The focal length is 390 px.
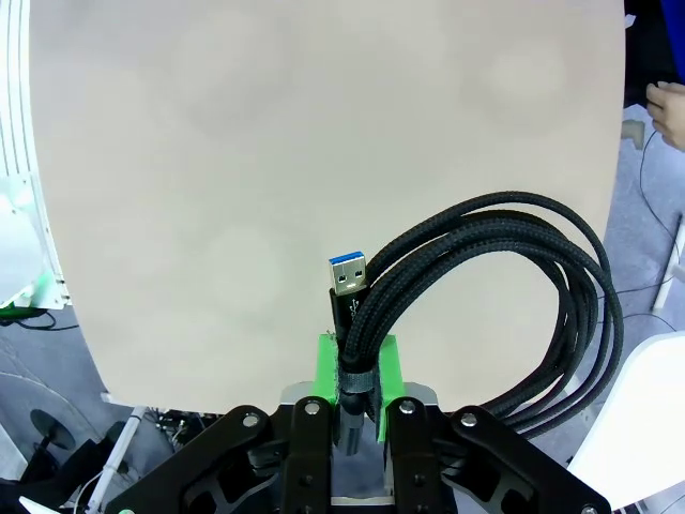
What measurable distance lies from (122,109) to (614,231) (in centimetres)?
164.9

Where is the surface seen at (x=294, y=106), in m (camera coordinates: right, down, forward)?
(-0.041, -0.132, 0.299)

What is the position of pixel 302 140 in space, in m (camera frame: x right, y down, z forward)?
(-0.035, -0.106, 0.312)

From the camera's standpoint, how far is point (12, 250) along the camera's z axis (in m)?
0.435

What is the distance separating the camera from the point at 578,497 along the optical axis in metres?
0.065

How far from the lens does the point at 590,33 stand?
0.259 m

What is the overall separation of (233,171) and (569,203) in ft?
1.052

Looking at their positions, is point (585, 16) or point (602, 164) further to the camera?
point (602, 164)

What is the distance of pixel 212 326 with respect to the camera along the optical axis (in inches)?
15.45

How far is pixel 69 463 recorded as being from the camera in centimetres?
160.0

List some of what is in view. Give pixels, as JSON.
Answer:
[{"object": "braided cable", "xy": [579, 304]}]

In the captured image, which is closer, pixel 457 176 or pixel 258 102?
pixel 258 102

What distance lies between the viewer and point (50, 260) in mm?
510

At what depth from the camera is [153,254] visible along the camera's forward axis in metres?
0.356

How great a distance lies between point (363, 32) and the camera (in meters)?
0.272

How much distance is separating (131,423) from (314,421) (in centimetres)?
196.7

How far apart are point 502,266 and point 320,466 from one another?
328mm

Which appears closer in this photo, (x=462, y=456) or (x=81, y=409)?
(x=462, y=456)
